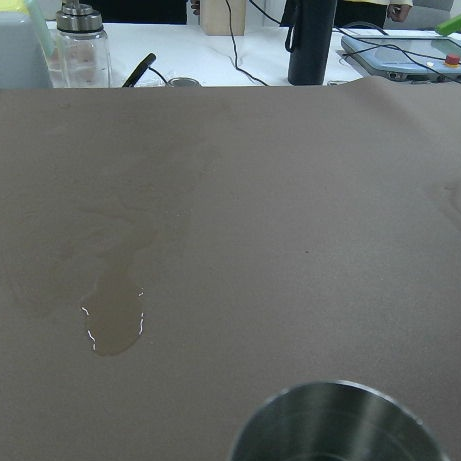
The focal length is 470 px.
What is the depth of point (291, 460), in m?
0.122
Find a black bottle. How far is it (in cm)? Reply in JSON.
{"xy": [309, 34], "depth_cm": 82.6}
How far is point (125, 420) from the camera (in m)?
0.221
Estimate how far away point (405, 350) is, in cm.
27.2
